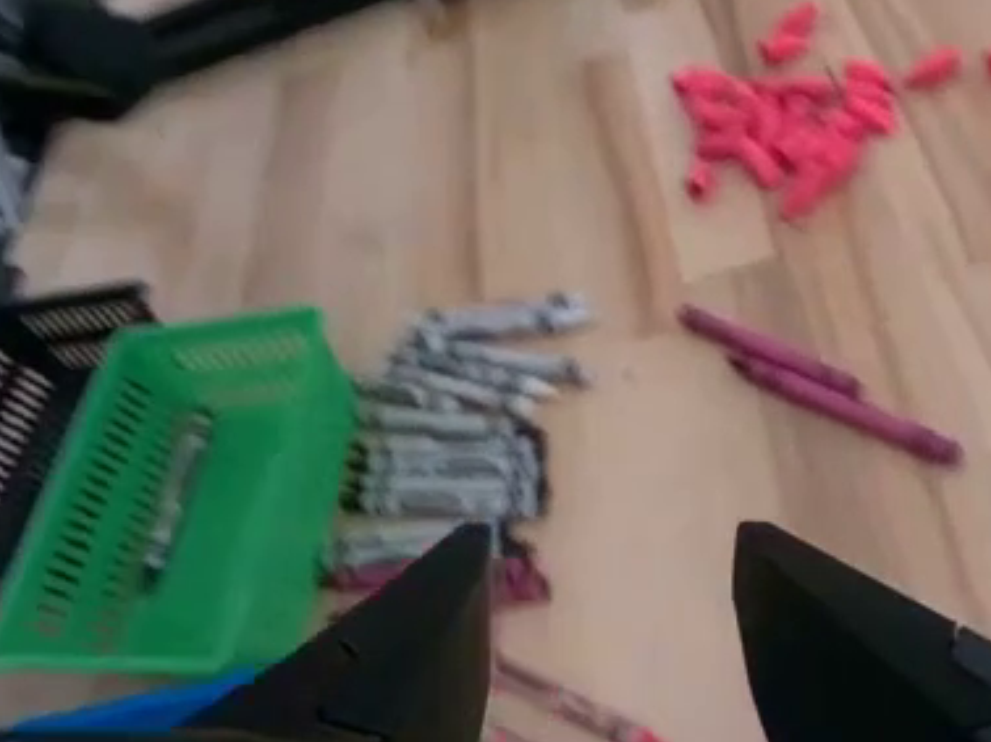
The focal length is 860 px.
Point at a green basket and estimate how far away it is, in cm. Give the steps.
Location: (247, 371)
Opposite edges: (58, 465), (326, 528)
Span in pixels = sqrt((326 - 58)^2 + (528 - 465)^2) = 275 px
Real span: about 11.6 cm
Depth = focal length * real span / span in pixels = 860 * 11.6 / 275 = 36.3 cm
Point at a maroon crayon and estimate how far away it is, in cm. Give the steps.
Location: (853, 412)
Opposite edges: (733, 359), (961, 459)
Span in pixels = sqrt((961 - 733)^2 + (459 - 359)^2) = 249 px
Real span: about 9.0 cm
Depth = focal length * real span / span in pixels = 860 * 9.0 / 249 = 31.1 cm
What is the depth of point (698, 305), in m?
0.36
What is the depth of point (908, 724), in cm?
6.7
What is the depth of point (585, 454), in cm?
34.2
